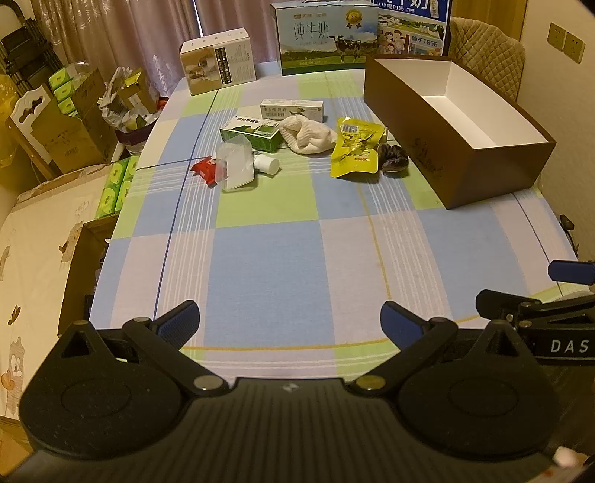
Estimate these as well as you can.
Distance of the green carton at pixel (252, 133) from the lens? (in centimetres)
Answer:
roughly 46.6 cm
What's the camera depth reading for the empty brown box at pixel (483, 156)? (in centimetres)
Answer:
roughly 28.6 cm
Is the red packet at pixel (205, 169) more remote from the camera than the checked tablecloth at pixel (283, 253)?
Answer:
yes
